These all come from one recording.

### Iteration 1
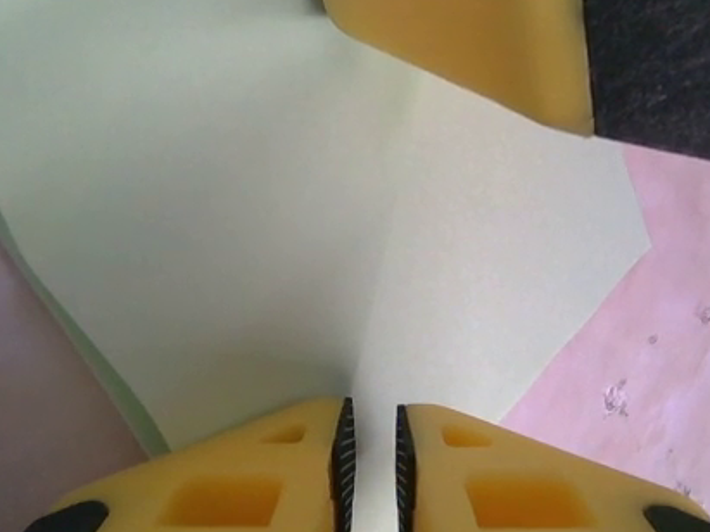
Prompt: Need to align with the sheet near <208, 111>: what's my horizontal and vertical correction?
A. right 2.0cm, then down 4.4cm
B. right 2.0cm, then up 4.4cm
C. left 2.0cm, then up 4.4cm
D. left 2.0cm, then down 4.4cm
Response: C


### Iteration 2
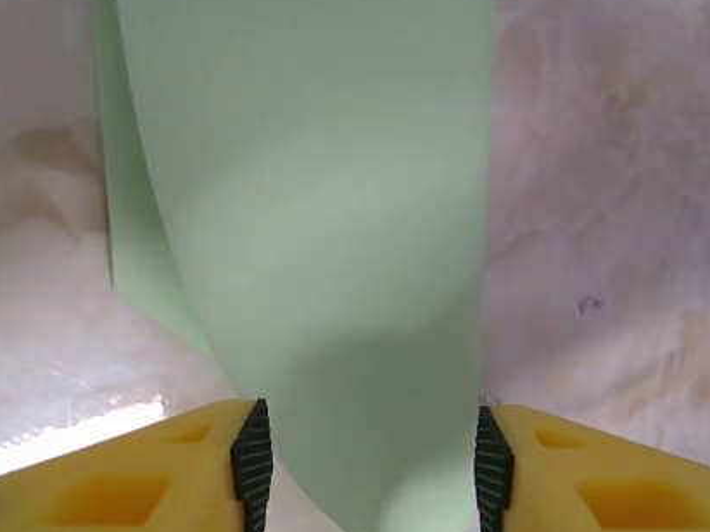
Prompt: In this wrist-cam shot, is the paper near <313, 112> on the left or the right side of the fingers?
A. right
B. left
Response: B


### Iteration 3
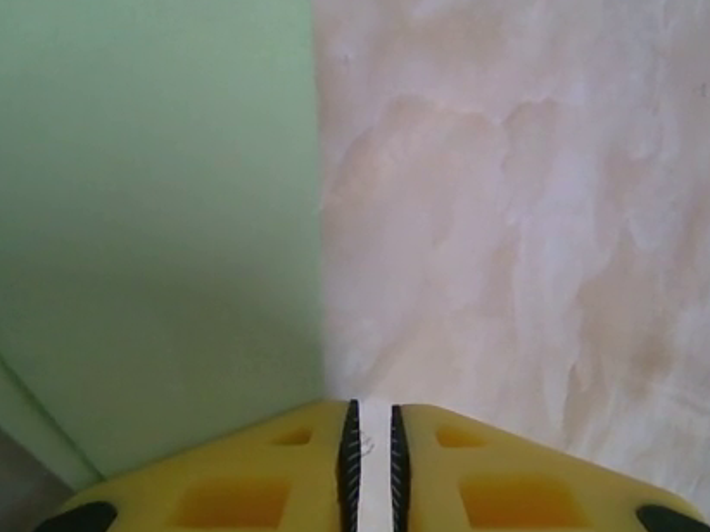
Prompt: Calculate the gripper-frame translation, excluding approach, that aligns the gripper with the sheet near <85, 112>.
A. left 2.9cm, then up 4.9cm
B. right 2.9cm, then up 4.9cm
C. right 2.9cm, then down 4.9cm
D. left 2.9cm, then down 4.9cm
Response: A

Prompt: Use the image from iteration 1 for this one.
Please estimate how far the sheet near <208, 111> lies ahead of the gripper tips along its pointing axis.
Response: 0.9cm

